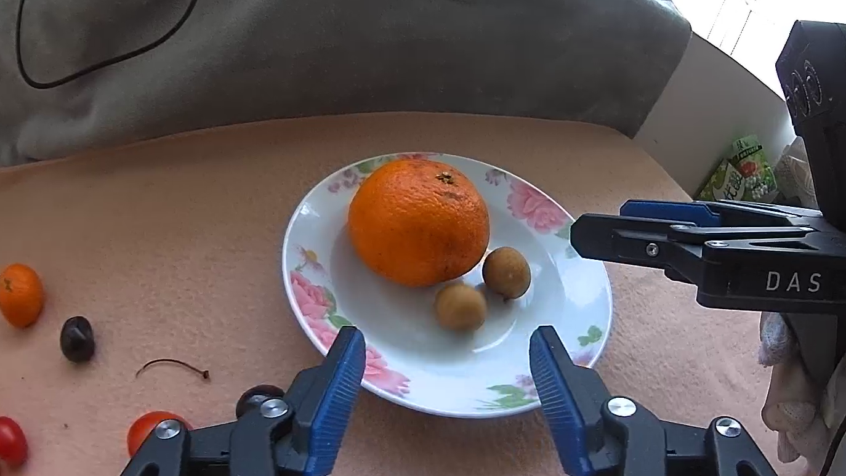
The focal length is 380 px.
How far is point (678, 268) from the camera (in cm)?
11.6
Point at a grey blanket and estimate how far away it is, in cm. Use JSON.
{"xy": [333, 4], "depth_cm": 21.0}
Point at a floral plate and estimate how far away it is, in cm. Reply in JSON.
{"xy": [429, 367], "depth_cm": 16.6}
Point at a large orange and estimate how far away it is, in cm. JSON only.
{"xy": [418, 218], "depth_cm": 17.5}
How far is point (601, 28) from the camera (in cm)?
31.5
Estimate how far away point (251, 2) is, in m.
0.186
